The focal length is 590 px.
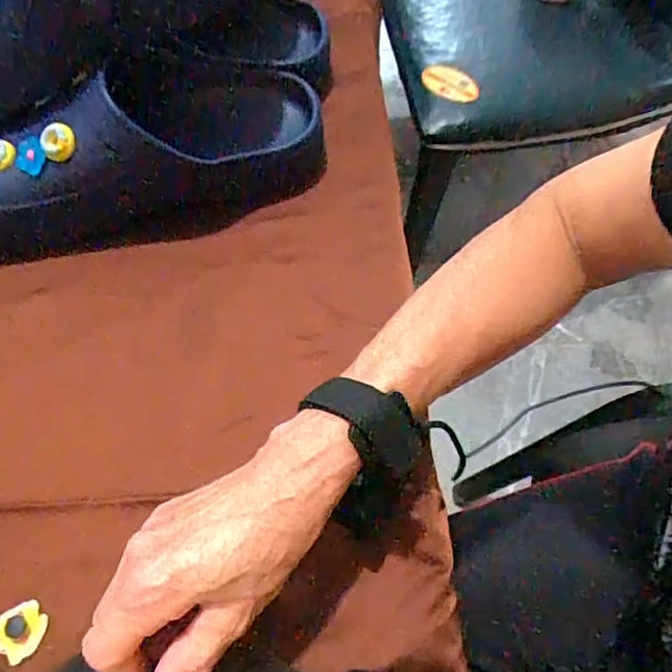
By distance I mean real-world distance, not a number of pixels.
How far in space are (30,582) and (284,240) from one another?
28.7cm

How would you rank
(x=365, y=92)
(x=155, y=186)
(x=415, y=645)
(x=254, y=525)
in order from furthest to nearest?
(x=365, y=92) > (x=155, y=186) > (x=415, y=645) > (x=254, y=525)

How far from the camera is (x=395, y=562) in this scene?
351 millimetres

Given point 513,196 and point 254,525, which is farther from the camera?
point 513,196

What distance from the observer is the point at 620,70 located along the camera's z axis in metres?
0.796

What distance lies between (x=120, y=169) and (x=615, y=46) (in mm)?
662

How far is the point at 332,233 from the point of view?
18.31 inches

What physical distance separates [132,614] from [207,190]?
0.302 m

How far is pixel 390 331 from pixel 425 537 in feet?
0.440

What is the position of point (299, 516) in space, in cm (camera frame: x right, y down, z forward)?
(-1.7, 8.3, 26.9)

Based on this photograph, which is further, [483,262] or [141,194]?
[141,194]

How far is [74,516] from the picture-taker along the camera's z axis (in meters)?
0.357

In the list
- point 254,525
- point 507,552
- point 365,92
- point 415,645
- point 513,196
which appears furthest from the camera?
point 513,196

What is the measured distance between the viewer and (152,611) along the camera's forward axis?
24.5cm

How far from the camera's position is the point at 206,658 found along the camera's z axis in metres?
0.257

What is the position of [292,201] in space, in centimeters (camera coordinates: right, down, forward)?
(-3.4, -10.4, 46.2)

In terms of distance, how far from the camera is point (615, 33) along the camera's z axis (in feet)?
2.518

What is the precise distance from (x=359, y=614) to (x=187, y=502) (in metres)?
0.126

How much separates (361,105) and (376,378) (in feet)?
1.059

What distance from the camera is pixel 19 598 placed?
33.6cm

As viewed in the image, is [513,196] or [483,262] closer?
[483,262]

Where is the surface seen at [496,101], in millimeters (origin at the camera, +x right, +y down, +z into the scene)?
(200, -295, 767)

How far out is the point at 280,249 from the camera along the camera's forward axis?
0.452m
